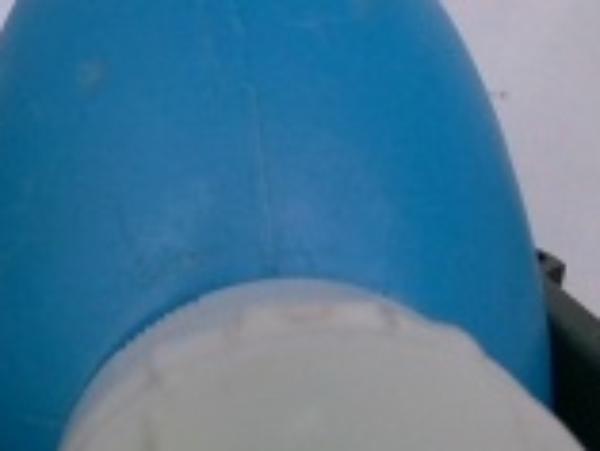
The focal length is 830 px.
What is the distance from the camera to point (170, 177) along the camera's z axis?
0.08 metres

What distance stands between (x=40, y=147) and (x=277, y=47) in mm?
26

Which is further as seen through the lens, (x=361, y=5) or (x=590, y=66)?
(x=590, y=66)

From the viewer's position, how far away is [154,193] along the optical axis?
0.08 meters

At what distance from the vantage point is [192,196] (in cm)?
7.9

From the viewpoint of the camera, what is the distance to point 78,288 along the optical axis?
0.253ft

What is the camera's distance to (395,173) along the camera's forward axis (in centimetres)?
8.5

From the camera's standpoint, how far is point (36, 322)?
0.08m

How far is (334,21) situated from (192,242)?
30mm

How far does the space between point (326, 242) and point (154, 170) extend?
1.8 cm

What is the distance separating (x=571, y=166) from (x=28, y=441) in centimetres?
32.0

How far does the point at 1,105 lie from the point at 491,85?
29.4 centimetres

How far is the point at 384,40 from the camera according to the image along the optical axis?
93 millimetres

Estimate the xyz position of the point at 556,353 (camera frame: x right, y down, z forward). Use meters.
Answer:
(0.028, 0.015, 0.098)

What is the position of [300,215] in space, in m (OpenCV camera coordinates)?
(0.000, -0.001, 0.080)

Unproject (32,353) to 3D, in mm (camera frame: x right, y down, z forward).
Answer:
(-26, 12, 78)

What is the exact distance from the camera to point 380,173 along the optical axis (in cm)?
8.5

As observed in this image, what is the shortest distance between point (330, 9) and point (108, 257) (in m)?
0.04

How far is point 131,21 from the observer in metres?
0.09
